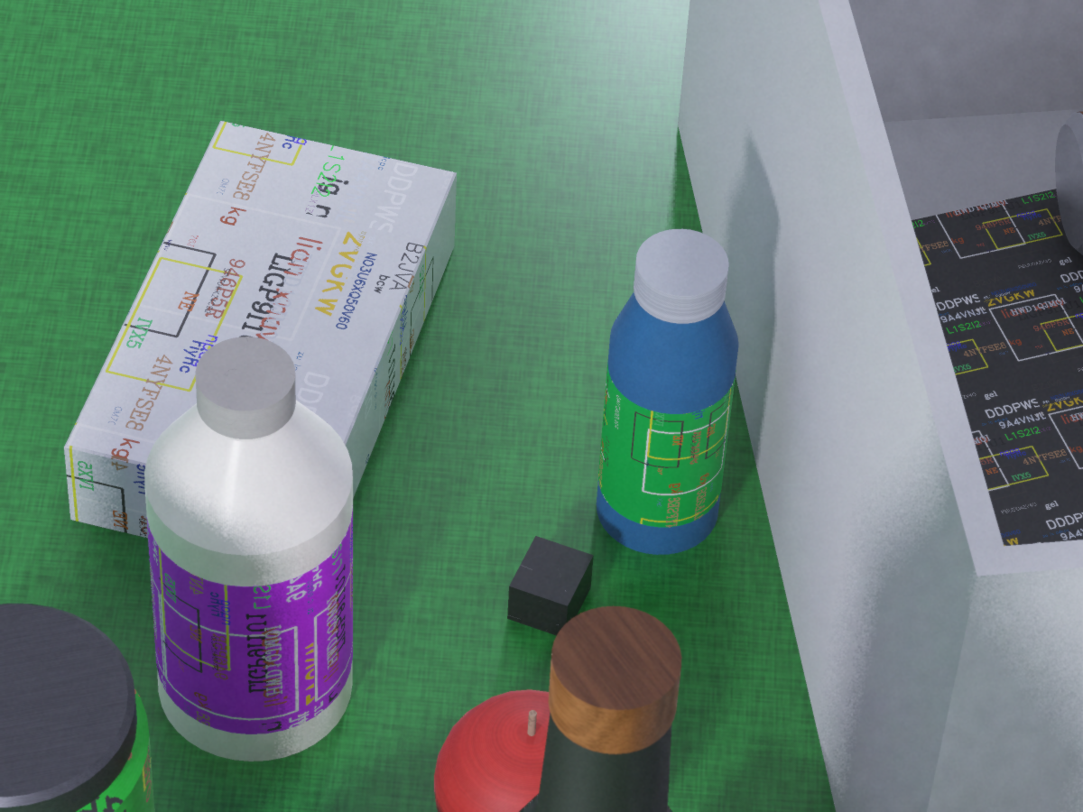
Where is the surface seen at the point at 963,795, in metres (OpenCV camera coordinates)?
(0.121, 0.112, 1.016)

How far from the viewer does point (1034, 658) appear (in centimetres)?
97.0

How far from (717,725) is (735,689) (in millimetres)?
16

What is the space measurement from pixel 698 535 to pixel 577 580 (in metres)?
0.054

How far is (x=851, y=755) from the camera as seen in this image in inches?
44.18

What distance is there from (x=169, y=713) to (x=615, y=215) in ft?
0.928

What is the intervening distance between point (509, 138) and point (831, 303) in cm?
28.3

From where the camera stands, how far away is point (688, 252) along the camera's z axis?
3.762 ft

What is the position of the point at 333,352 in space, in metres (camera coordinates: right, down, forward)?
(-0.072, -0.019, 1.225)

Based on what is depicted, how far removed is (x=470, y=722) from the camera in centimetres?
111.2

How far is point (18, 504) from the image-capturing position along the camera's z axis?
122.5 cm

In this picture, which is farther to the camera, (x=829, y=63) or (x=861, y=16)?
(x=861, y=16)

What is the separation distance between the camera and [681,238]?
3.775 feet

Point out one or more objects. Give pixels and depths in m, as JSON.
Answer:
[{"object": "box", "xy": [280, 277], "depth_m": 1.247}]

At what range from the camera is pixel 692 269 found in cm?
114.2

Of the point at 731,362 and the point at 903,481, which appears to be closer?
the point at 903,481

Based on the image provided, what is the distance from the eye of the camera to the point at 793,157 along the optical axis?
1143 mm

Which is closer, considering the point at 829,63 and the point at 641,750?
the point at 641,750
